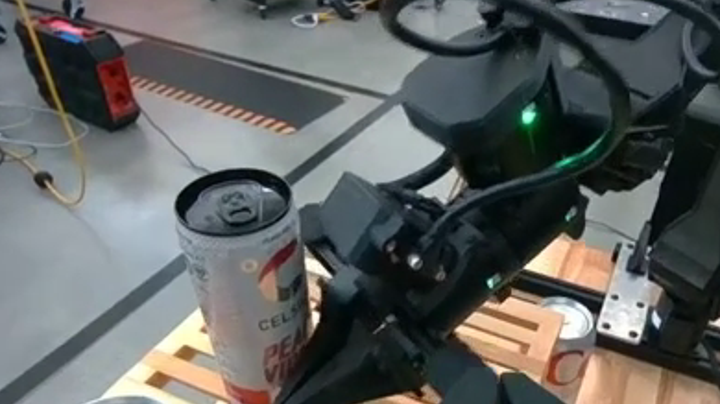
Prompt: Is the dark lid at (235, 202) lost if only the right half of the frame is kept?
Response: yes

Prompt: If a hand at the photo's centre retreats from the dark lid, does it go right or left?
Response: right

